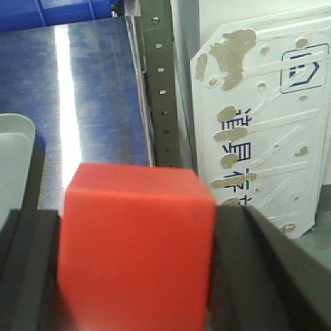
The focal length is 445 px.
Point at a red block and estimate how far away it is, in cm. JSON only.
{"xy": [139, 251], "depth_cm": 9.4}
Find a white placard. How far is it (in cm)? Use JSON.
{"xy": [267, 123], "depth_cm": 97.4}
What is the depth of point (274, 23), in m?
0.843
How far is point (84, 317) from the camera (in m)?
0.095
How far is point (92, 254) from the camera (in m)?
0.093
